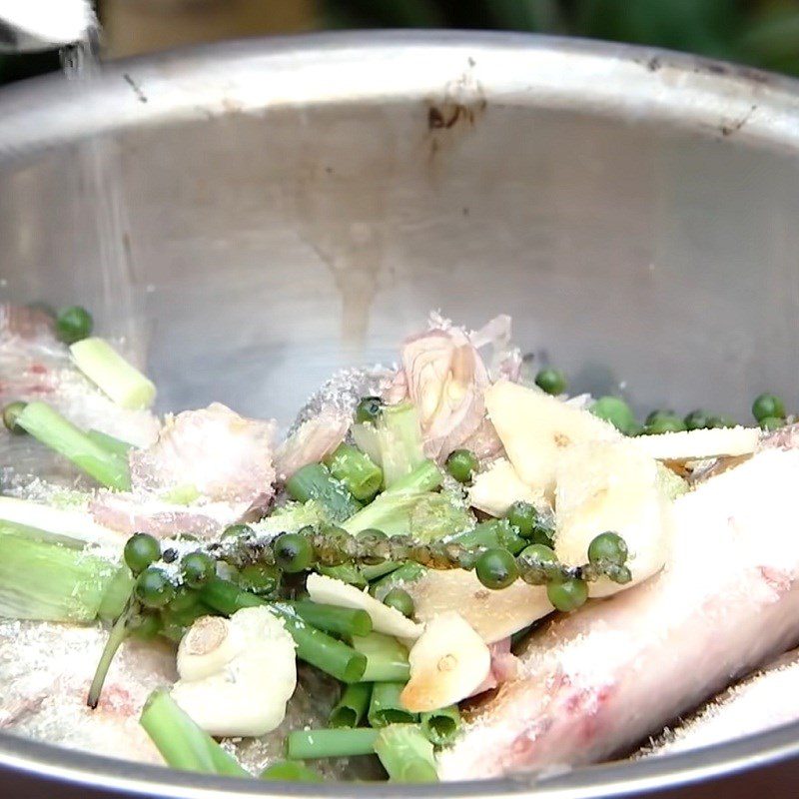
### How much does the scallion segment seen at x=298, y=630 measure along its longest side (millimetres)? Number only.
26

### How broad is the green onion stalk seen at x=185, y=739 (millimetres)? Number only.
6

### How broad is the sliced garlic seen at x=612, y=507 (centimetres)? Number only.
1.6

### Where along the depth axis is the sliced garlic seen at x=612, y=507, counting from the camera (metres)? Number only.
0.255

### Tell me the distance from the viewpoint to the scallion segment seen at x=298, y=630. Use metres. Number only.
0.252

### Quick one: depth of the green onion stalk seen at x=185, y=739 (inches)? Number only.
9.2

